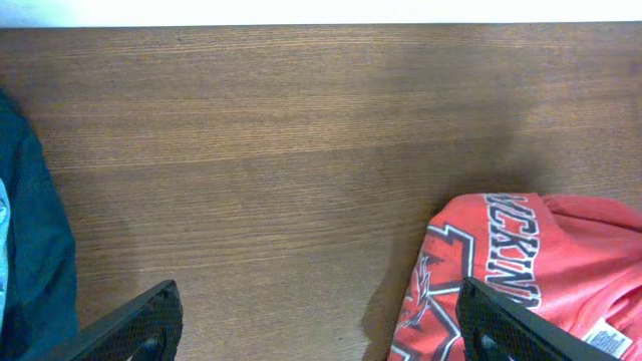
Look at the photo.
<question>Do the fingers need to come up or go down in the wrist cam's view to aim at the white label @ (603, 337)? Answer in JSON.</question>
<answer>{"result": "down"}</answer>
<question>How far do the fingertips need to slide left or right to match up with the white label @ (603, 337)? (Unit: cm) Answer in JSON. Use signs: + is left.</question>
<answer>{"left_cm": -25.4}</answer>
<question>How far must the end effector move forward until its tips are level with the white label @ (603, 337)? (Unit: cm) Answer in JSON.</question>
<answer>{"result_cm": 13.0}</answer>
